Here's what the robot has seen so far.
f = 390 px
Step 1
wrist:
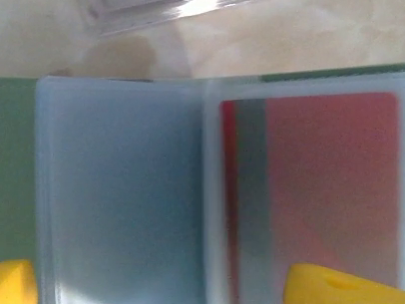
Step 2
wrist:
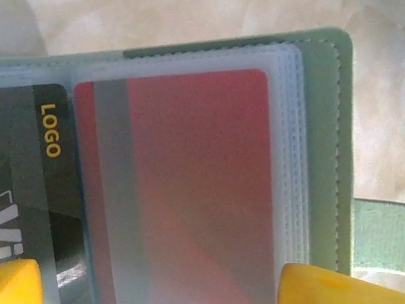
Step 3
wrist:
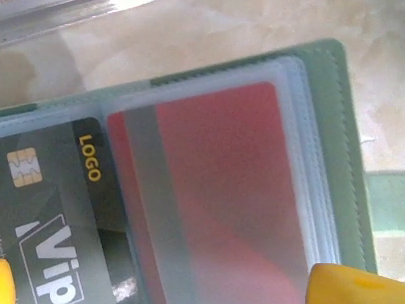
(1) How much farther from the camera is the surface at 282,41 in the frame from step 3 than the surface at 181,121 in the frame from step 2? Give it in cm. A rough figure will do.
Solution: 7
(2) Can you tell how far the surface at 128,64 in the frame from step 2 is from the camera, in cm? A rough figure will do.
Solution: 10
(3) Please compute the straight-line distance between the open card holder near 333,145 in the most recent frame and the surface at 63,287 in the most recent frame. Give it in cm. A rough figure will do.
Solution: 9
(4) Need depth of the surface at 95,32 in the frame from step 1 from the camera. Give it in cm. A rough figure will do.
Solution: 13
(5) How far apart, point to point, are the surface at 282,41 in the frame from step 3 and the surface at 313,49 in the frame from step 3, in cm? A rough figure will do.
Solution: 6
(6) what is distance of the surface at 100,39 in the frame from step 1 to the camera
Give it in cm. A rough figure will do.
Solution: 13
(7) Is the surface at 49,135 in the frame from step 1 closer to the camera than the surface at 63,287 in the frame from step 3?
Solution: Yes.
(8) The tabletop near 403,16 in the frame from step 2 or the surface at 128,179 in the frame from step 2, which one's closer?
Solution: surface at 128,179 in the frame from step 2
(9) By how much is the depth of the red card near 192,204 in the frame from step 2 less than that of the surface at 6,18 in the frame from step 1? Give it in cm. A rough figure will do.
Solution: 2
